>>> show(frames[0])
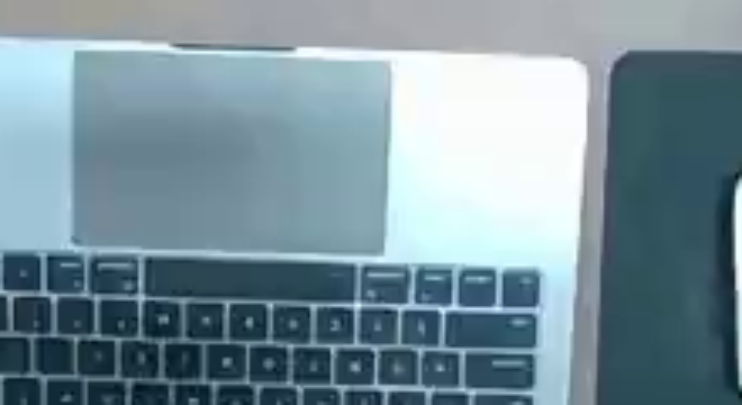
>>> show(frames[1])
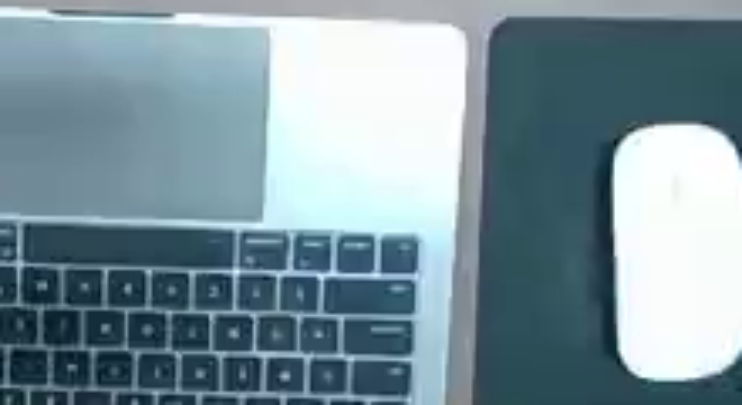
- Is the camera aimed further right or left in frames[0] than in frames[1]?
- left
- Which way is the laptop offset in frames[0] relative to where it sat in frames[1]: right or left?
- right
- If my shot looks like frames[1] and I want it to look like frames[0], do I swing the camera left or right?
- left
